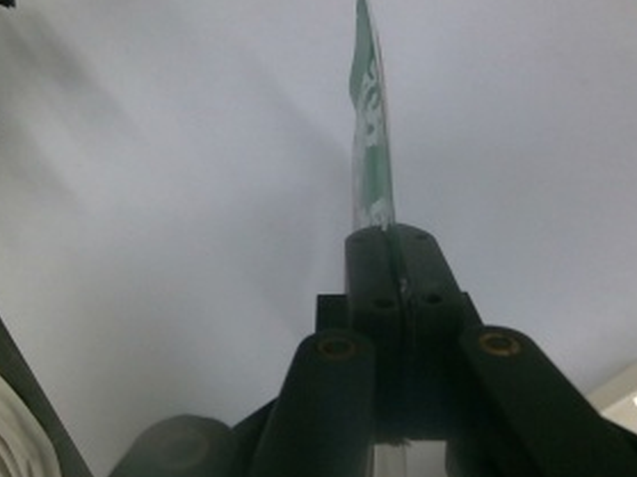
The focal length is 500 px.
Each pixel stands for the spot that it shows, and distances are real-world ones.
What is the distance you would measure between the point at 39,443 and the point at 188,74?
1.230 ft

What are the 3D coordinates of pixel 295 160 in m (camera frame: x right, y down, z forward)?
(-0.015, -0.054, 0.346)

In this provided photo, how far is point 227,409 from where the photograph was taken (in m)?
0.35

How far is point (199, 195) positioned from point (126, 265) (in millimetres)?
77

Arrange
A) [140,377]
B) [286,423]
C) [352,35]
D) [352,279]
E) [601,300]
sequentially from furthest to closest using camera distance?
1. [140,377]
2. [352,35]
3. [601,300]
4. [352,279]
5. [286,423]

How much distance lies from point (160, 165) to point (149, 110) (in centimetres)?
4.2

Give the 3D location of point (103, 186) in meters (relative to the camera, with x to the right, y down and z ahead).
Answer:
(-0.159, -0.039, 0.376)

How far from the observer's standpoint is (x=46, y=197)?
0.39 metres

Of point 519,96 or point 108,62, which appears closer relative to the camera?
point 519,96

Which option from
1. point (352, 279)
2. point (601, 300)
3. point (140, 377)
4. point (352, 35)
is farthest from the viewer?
point (140, 377)

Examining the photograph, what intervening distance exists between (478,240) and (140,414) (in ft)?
0.89

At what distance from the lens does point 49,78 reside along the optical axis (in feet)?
1.27

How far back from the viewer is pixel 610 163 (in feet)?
1.01

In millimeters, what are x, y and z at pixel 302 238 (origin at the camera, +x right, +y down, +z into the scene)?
(-11, 0, 344)

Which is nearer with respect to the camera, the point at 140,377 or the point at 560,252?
the point at 560,252

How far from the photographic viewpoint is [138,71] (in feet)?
1.22

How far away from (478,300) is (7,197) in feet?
1.18

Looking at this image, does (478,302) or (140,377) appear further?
(140,377)

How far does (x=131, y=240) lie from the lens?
0.37 meters

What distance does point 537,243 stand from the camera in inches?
12.34

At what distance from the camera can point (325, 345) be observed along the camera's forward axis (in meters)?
0.07

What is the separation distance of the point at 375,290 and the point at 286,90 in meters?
0.28

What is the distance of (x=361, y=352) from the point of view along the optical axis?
0.238 feet
